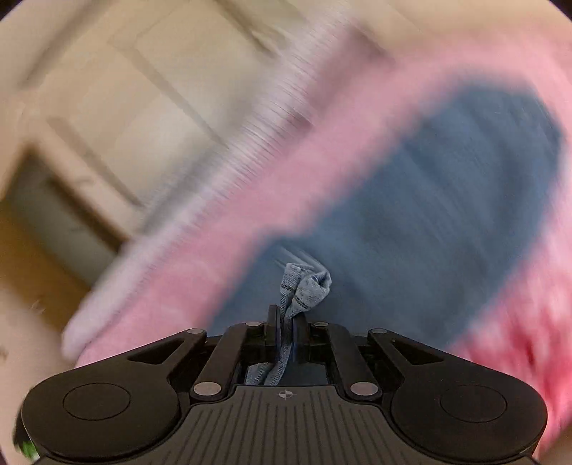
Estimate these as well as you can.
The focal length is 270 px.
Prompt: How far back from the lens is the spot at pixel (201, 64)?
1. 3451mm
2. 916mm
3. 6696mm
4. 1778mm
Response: 4. 1778mm

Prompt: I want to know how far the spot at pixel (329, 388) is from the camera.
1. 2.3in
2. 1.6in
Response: 1. 2.3in

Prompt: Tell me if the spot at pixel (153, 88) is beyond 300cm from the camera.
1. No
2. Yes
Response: 1. No

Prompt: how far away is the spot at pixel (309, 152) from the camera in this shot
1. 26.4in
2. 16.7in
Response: 1. 26.4in

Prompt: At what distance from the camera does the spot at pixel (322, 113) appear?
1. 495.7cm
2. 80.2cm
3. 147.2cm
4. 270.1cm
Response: 2. 80.2cm

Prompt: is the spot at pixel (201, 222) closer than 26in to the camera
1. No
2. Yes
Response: 1. No

